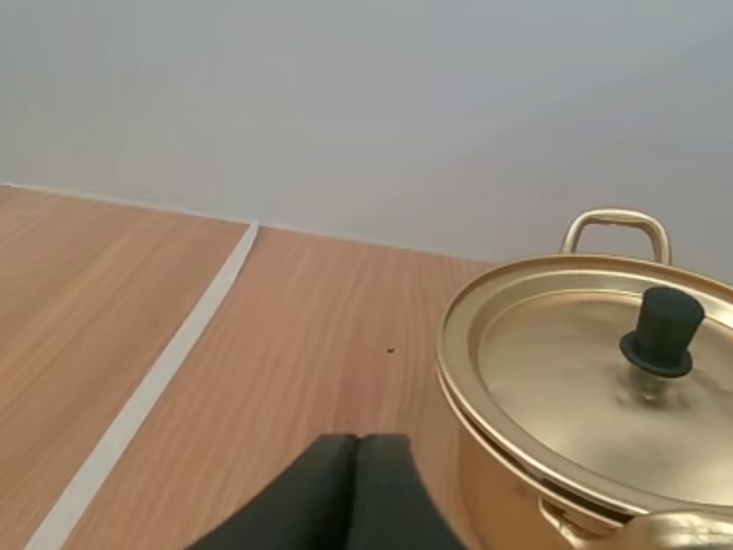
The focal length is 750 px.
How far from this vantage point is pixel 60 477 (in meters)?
0.310

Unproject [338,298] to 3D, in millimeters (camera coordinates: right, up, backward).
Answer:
(-16, -14, -444)

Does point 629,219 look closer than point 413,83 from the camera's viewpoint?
Yes

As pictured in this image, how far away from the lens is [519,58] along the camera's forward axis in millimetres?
431

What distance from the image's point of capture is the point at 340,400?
36.3 centimetres

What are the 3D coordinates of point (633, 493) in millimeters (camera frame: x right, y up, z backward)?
(79, -65, -215)

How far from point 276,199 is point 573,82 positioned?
8.08 inches

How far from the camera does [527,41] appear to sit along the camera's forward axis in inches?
16.72

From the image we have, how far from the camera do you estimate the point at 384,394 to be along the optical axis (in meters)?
0.369

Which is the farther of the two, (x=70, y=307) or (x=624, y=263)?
(x=70, y=307)

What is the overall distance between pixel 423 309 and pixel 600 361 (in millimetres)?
175

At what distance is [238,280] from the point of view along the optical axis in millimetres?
451

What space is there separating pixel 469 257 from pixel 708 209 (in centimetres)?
15.6

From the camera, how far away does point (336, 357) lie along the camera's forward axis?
1.285ft

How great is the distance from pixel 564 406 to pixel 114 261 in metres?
0.304

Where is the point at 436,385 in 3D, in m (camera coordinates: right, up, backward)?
(0.036, -0.056, -0.379)

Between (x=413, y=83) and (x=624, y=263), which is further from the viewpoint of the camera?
(x=413, y=83)

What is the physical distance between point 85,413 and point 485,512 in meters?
0.182

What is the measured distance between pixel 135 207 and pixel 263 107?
0.394ft

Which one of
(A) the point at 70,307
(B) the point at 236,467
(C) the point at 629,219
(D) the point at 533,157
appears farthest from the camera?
(D) the point at 533,157

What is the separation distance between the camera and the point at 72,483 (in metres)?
0.307

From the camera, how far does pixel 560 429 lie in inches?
9.69

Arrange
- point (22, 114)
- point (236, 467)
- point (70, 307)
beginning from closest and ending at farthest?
point (236, 467) → point (70, 307) → point (22, 114)
